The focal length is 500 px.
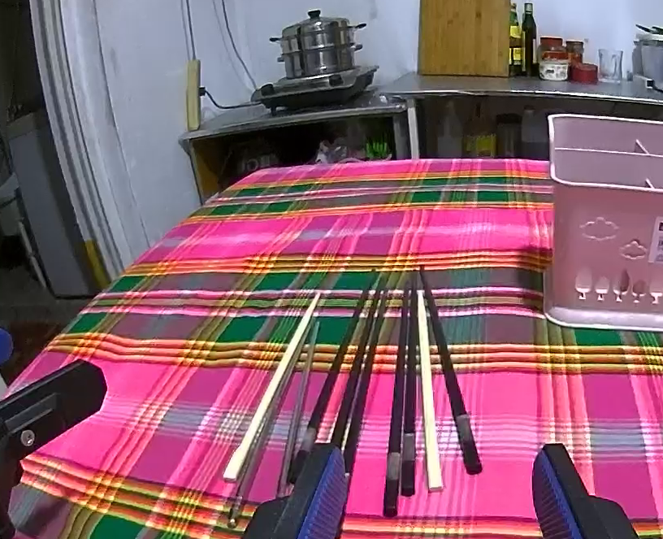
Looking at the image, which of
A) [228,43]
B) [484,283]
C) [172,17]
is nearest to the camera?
[484,283]

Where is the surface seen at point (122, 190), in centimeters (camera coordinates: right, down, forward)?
(-64.0, -24.8, 141.6)

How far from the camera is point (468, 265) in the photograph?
44.0 centimetres

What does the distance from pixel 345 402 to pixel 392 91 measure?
1.222m

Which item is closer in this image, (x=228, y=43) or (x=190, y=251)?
(x=190, y=251)

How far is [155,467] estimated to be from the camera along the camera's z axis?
0.291 meters

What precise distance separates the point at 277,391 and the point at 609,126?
1.068ft

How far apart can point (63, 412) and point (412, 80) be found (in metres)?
1.614

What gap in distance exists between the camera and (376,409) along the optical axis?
303mm

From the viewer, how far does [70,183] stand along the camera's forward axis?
4.698 feet

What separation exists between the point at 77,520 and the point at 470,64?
5.608 feet

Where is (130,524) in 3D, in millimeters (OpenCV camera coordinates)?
(-126, 142, 252)

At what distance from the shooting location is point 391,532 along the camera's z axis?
22.0 cm

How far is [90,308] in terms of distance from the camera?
51.1cm

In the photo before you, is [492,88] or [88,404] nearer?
[88,404]

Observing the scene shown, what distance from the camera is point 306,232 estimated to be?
56.8 centimetres

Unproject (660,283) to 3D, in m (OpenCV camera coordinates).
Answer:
(0.229, 0.004, 0.298)

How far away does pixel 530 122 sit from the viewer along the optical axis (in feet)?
5.148

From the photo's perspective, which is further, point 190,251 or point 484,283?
point 190,251

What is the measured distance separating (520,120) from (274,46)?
98.6 cm

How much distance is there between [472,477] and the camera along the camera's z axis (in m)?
0.238

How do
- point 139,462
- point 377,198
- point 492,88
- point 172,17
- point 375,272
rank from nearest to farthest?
1. point 139,462
2. point 375,272
3. point 377,198
4. point 492,88
5. point 172,17

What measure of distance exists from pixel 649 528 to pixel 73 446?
0.375m
